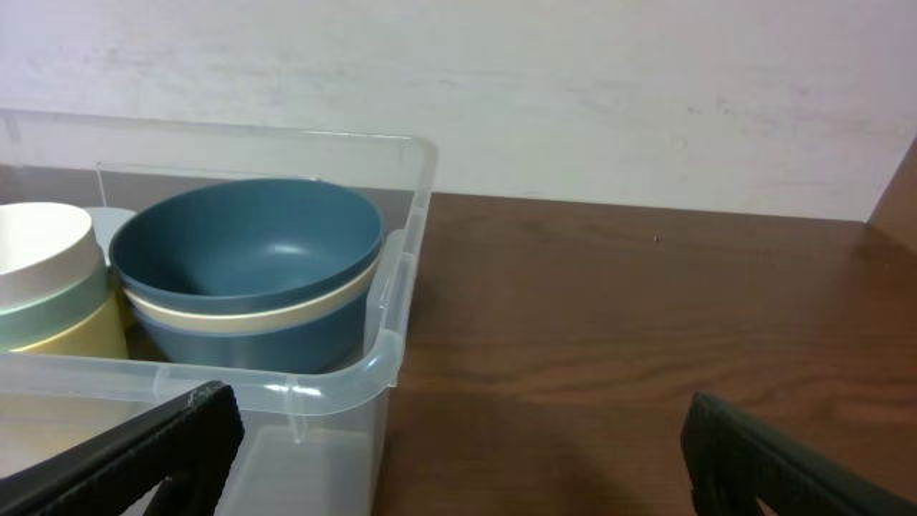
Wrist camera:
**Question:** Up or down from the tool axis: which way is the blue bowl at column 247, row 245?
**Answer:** Move the gripper down.

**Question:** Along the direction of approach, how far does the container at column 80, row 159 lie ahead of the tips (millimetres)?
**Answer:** About 282 mm.

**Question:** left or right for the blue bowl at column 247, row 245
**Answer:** Looks like left.

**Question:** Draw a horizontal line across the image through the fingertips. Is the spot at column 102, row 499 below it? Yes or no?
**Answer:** Yes.

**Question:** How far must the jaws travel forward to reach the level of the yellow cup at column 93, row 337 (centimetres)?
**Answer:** Estimated 13.6 cm.

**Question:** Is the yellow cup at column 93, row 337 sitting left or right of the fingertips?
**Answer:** I'm going with left.

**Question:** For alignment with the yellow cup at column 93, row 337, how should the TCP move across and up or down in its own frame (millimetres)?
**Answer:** Shift 196 mm left and 73 mm down.

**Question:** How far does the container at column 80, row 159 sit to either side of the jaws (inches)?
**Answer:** Maybe 11.5 in left.

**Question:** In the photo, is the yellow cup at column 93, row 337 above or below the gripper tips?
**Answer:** In the photo, the yellow cup at column 93, row 337 is above the gripper tips.

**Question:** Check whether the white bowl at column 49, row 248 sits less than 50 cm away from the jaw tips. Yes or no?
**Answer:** Yes.

